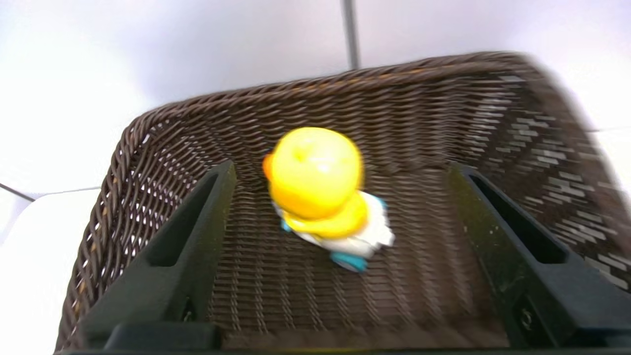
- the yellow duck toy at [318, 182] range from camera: 16.6 cm
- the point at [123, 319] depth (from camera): 6.3 cm
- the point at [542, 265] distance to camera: 7.7 cm
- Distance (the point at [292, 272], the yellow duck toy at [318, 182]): 12.4 cm
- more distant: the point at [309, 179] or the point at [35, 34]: the point at [35, 34]
